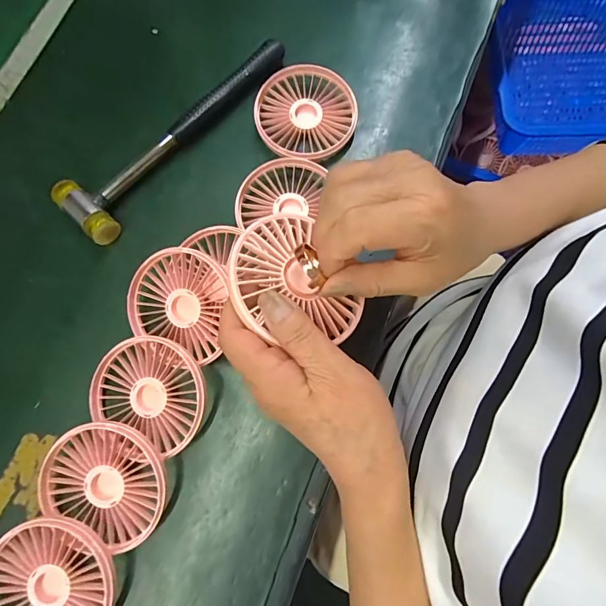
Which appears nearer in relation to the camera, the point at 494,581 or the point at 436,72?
the point at 494,581

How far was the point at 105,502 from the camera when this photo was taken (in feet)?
0.914

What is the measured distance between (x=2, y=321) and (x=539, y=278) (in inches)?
15.56

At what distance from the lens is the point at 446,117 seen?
360 millimetres

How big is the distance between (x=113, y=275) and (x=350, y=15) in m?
0.334

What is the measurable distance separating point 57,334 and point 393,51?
39.1 centimetres

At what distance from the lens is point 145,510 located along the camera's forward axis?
27.7cm

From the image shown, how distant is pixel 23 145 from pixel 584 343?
46.1 cm

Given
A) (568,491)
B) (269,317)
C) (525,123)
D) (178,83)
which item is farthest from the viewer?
(525,123)

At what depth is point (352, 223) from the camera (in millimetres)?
195

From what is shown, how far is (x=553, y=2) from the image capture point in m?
0.687

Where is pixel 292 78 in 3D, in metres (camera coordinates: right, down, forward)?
(-0.010, -0.201, 0.358)

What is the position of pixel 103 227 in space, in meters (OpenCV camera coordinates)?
(-0.162, -0.061, 0.323)

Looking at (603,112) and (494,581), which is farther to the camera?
(603,112)

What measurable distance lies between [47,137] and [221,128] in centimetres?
16.4

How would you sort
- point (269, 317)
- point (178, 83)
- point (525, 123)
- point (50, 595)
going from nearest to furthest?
point (269, 317)
point (50, 595)
point (178, 83)
point (525, 123)

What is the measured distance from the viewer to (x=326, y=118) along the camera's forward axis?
35.2 centimetres

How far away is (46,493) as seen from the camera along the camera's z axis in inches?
11.09

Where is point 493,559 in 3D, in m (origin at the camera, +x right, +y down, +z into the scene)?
(0.081, 0.109, 0.170)

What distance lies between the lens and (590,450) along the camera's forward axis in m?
0.164

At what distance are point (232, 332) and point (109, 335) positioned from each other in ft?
0.525

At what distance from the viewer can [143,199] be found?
0.342m

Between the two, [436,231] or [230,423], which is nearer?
[436,231]
